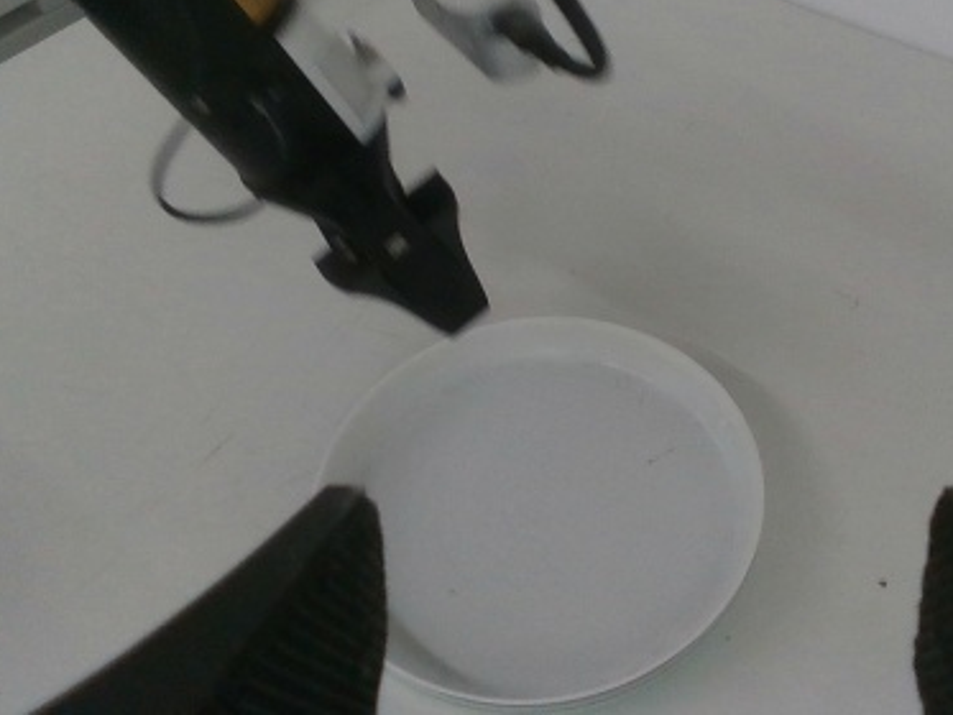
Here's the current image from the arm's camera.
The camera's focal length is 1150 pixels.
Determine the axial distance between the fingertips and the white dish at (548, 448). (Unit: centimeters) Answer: The white dish at (548, 448) is 35.5 centimeters ahead.
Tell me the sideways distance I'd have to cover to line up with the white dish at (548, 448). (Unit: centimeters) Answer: Roughly 3.0 centimeters to the left for the white dish at (548, 448).
